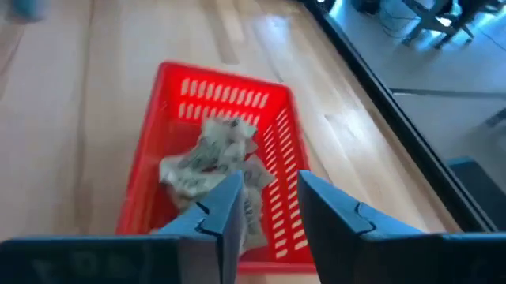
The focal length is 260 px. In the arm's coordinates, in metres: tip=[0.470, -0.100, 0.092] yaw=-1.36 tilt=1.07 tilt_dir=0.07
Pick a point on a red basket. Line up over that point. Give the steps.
Red basket: at (198, 93)
Where the gripper would land: (230, 253)
Error right in the picture ~ -0.043 m
Error up in the picture ~ 0.118 m
Picture right, in the arm's axes = (cos(yaw), sin(yaw)) = (cos(-1.36), sin(-1.36)) = (0.209, -0.978)
Picture up, in the arm's axes = (-sin(yaw), cos(yaw)) = (0.978, 0.209)
Move = error right * picture right + error up * picture up = -0.043 * (0.209, -0.978) + 0.118 * (0.978, 0.209) = (0.106, 0.067) m
Goal = tip + move = (0.470, -0.100) + (0.106, 0.067) = (0.576, -0.033) m
Length of the move = sqrt(0.106**2 + 0.067**2) = 0.125 m
Lined up to begin with (within 0.02 m)? 0.125 >= 0.02, so no
